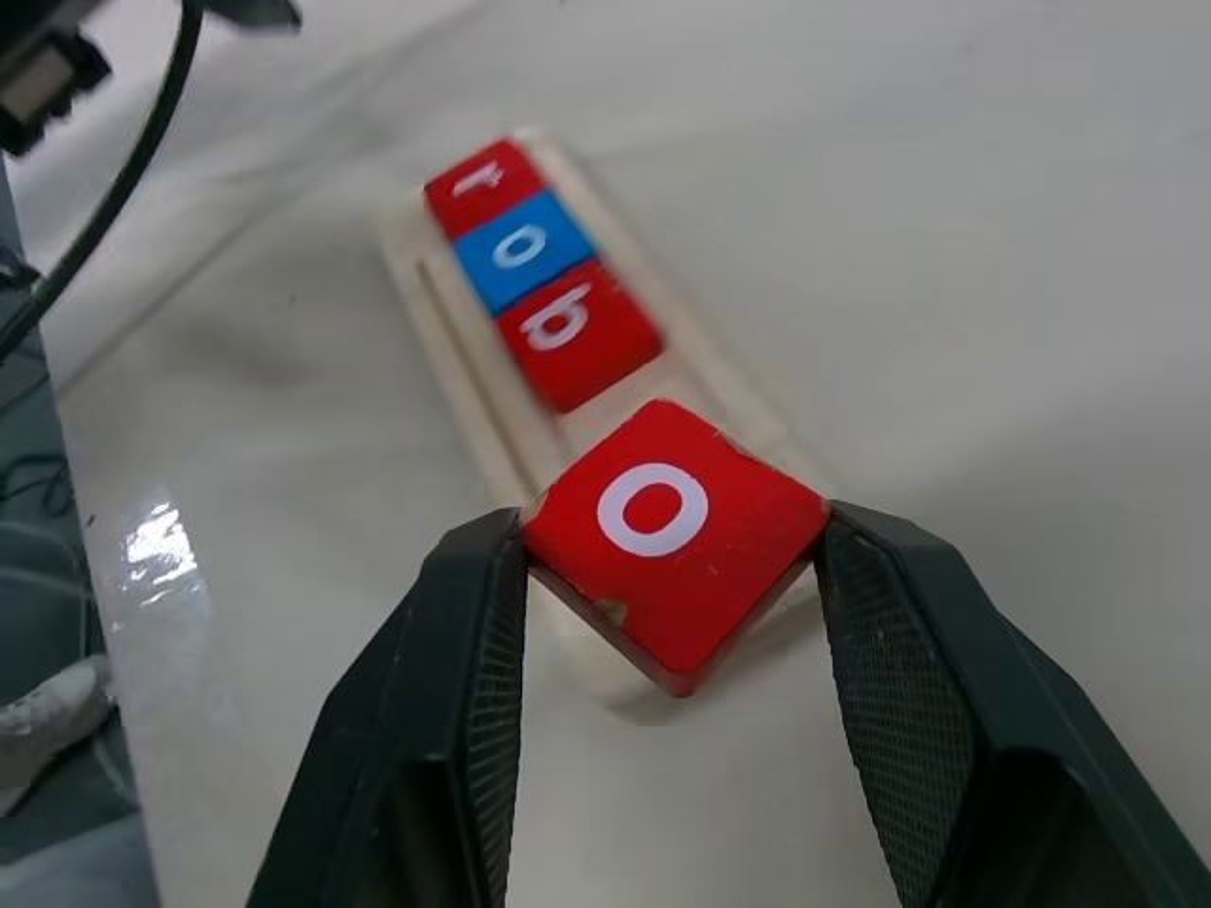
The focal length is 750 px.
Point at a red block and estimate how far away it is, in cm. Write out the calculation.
Position in the image: (670, 538)
Endpoints: (592, 623), (744, 452)
Size in pixels = sqrt((744 - 592)**2 + (623 - 452)**2) = 229 px
Physical size ~ 3.1 cm
Distance = focal length * physical size / size in pixels = 750 * 3.1 / 229 = 10.2 cm
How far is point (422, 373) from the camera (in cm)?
21.1
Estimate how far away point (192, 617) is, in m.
0.20
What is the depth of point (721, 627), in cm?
8.8
